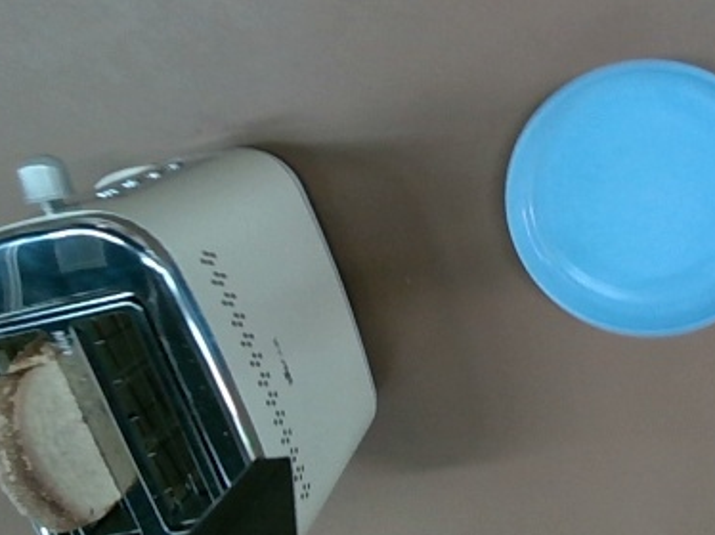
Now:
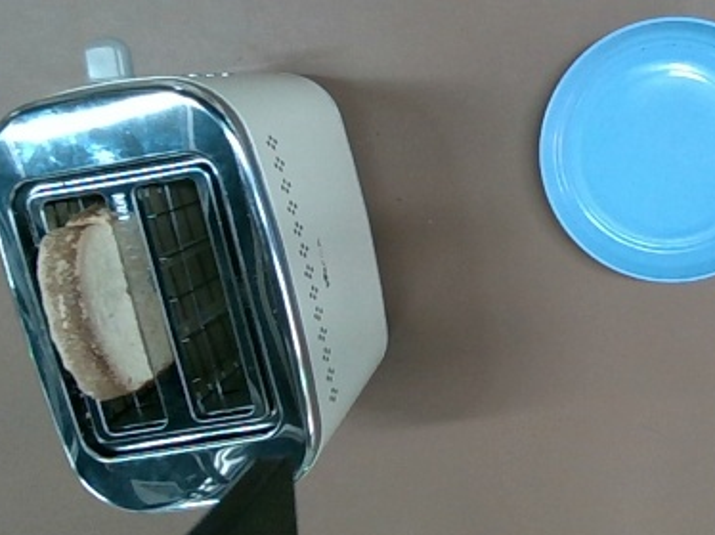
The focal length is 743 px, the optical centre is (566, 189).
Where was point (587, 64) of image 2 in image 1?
[549, 115]
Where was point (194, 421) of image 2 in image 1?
[166, 533]
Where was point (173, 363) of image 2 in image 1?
[137, 481]
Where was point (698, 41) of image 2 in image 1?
[667, 82]
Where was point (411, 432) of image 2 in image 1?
[413, 479]
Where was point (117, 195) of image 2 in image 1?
[56, 332]
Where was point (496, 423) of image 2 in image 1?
[494, 468]
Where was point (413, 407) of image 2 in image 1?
[412, 457]
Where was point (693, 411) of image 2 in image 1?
[693, 452]
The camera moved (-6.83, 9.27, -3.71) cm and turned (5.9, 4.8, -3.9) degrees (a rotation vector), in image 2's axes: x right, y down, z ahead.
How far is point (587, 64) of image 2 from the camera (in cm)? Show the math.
In image 1: (549, 115)
Lens distortion: small
Corrected for the turn = (549, 115) rotated by (-5.9, -4.8, 3.9) degrees = (489, 188)
Shift in y = 188 - 64 = 124 px
Pixels from centre = 188 - 189 = -1 px
Depth = (focal length * move down - pixels from centre * move ahead) / shift = (743 * 9.27 - (-1) * (-3.71)) / 124 = (6887.61 - 3.71) / 124 = 6883.9 / 124 = 55.5 cm
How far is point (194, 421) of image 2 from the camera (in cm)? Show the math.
In image 1: (166, 533)
Lens distortion: small
Corrected for the turn = (166, 533) rotated by (-5.9, -4.8, 3.9) degrees = (28, 619)
Shift in y = 619 - 421 = 198 px
Pixels from centre = 619 - 189 = 430 px
Depth = (focal length * move down - pixels from centre * move ahead) / shift = (743 * 9.27 - 430 * (-3.71)) / 198 = (6887.61 - (-1595.3)) / 198 = 8482.91 / 198 = 42.8 cm
